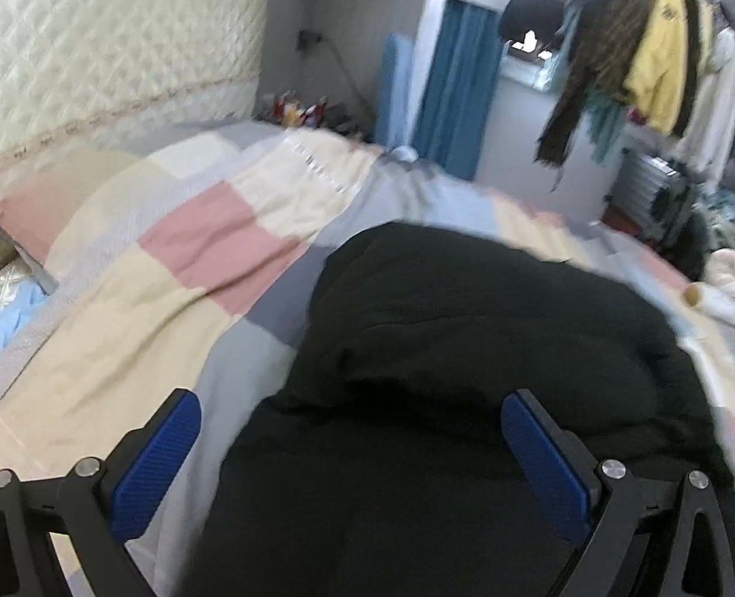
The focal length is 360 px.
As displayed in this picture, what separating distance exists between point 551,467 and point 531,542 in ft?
0.62

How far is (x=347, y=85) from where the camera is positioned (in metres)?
1.21

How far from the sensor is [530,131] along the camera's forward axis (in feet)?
6.13

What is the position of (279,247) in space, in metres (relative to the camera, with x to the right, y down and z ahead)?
(-0.123, -0.071, 0.487)

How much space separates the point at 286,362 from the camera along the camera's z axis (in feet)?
1.11

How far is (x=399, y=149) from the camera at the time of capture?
1143 mm

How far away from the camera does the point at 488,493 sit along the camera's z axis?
226 millimetres

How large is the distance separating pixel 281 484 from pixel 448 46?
2110mm

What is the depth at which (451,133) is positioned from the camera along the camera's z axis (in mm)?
1894

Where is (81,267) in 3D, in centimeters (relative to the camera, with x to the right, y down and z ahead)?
(-32.3, -3.2, 31.0)

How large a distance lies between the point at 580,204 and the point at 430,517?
2439mm

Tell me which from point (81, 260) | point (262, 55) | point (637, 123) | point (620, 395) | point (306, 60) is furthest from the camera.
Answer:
point (637, 123)

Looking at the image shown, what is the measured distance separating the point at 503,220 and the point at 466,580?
68.7cm

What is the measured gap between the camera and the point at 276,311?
1.287 ft

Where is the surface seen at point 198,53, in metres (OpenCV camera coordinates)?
(-0.382, -0.563, 0.615)

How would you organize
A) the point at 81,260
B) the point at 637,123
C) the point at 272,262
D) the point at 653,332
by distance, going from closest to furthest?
1. the point at 653,332
2. the point at 81,260
3. the point at 272,262
4. the point at 637,123

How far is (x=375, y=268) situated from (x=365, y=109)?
3.914 ft

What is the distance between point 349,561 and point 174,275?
33.4cm

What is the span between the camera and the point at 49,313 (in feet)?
0.87

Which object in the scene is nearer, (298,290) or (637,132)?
(298,290)

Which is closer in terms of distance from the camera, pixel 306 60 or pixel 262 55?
pixel 262 55

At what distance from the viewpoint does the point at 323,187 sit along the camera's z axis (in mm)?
632

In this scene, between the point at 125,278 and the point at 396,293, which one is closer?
the point at 396,293
